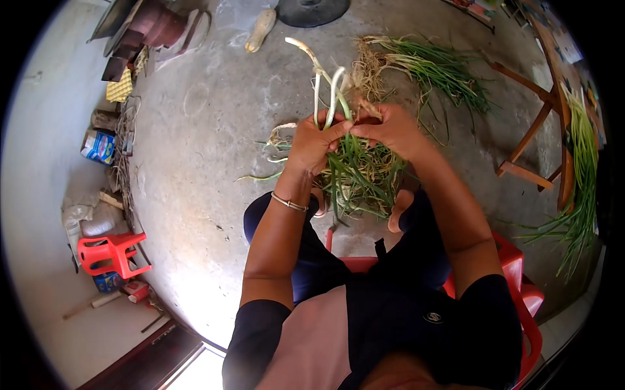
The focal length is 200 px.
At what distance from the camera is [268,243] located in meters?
0.319

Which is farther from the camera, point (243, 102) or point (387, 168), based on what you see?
point (243, 102)

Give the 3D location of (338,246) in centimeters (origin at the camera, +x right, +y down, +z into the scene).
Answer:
(14.0, 22.9, 84.5)

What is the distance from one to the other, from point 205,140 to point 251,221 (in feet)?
2.595

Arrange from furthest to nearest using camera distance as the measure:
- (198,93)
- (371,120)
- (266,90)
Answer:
1. (198,93)
2. (266,90)
3. (371,120)

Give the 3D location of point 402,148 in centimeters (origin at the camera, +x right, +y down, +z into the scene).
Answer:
(13.8, -6.6, 25.8)

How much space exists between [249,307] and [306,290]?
0.177 metres

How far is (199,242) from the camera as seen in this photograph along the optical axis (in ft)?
3.484

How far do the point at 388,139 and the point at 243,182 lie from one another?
2.554 feet

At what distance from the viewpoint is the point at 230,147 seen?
91.9cm

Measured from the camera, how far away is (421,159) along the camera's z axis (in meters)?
0.250

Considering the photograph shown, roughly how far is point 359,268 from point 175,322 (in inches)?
78.60

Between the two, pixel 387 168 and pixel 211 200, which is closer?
pixel 387 168

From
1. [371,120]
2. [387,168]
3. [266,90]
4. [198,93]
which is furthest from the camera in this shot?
[198,93]

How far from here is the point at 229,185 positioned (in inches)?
37.54

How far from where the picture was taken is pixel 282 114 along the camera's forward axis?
823 mm

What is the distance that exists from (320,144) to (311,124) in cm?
4.1

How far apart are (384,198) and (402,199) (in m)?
0.099

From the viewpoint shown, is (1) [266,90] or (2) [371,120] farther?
(1) [266,90]

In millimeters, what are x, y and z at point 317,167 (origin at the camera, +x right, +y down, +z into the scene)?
(18, -42, 315)

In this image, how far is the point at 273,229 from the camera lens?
317 millimetres

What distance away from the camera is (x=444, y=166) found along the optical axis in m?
0.243

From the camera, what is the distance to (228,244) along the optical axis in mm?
1001
